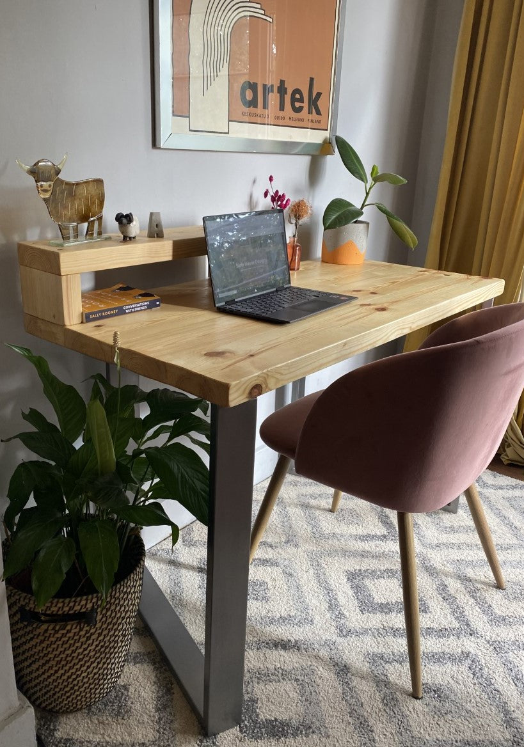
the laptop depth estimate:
2.16 m
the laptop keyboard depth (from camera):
2.11 m
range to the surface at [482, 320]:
2.22 m
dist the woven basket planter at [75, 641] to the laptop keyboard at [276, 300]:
0.87 m
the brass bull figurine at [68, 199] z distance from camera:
1.89 m
